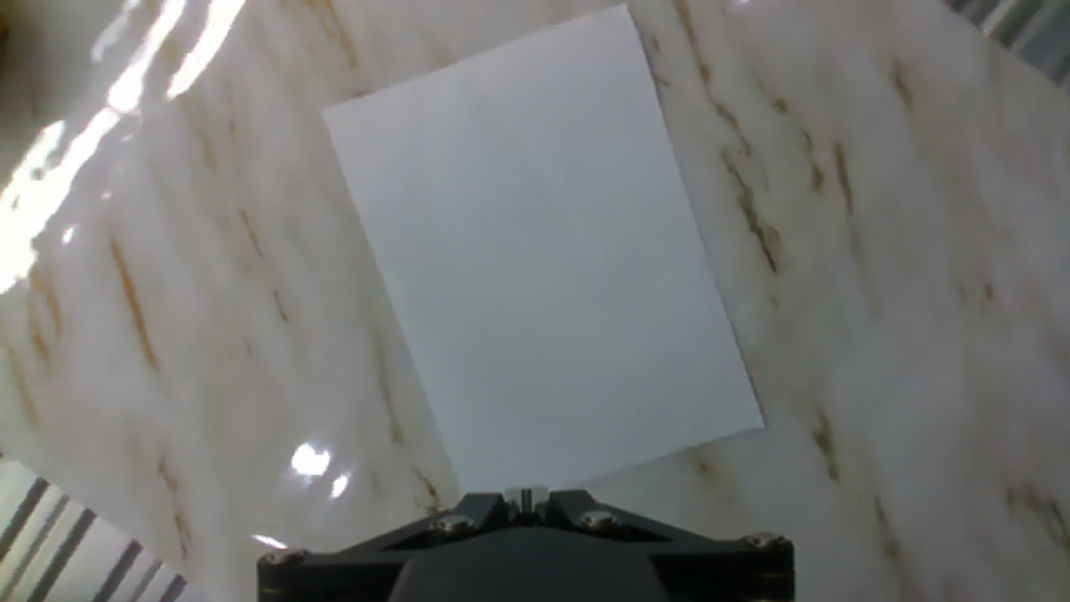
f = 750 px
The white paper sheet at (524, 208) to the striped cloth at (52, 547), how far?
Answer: 41.0 cm.
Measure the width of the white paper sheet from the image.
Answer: 20.5 cm.
